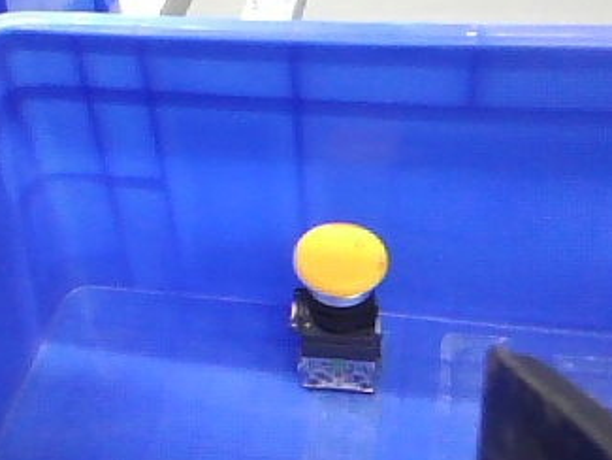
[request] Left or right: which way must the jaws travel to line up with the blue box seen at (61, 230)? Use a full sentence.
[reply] With respect to the fingers, the blue box seen at (61, 230) is located on the left.
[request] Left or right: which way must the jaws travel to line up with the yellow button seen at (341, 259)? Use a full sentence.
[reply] With respect to the fingers, the yellow button seen at (341, 259) is located on the right.
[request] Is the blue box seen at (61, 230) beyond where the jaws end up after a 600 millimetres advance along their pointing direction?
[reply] No.
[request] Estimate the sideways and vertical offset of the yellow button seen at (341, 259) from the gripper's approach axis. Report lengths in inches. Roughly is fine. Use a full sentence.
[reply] To center the yellow button seen at (341, 259) on the tool axis, the gripper moves 2 inches to the right and 3 inches down.
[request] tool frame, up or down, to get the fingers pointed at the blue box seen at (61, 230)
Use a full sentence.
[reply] To aim directly at the blue box seen at (61, 230), the end effector must shift, in its own frame, down.
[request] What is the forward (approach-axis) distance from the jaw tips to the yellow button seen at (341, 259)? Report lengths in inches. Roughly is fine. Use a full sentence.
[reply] Along where the gripper points, the separation between its tips and the yellow button seen at (341, 259) is 9 inches.
